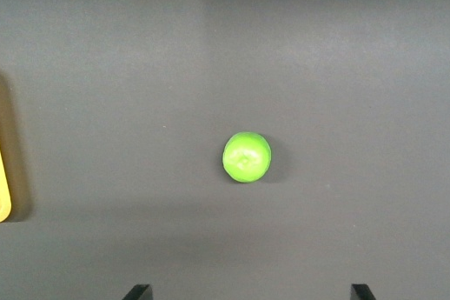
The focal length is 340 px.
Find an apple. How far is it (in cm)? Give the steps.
Pixel: (247, 156)
Edge pixels: (247, 132), (247, 183)
Size in the image = 183 − 132 = 51 px
Actual size ≈ 7.8 cm
Distance = focal length × actual size / size in the image = 340 × 7.8 / 51 = 52.0 cm
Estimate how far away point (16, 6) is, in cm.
51.9
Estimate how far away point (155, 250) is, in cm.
60.9
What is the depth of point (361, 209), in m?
0.586
